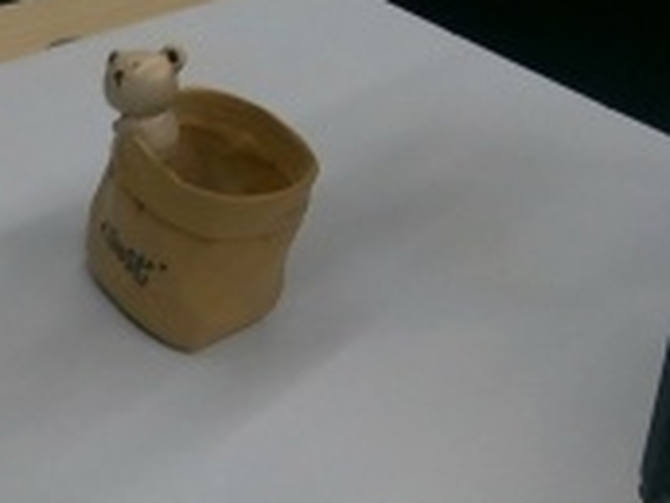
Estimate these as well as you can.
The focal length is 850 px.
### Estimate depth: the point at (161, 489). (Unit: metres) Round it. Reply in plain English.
The distance from the camera to the point at (161, 489) is 0.28 m.

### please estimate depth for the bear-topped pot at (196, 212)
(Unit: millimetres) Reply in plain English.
The depth of the bear-topped pot at (196, 212) is 294 mm.

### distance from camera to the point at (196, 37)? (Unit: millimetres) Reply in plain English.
The distance between the lens and the point at (196, 37) is 557 mm.

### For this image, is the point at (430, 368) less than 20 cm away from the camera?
No

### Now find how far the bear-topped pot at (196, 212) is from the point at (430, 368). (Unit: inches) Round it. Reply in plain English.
The segment joining the point at (430, 368) and the bear-topped pot at (196, 212) has a length of 5 in.

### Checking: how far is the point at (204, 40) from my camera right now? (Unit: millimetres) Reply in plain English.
Seen from the camera, the point at (204, 40) lies at a depth of 556 mm.

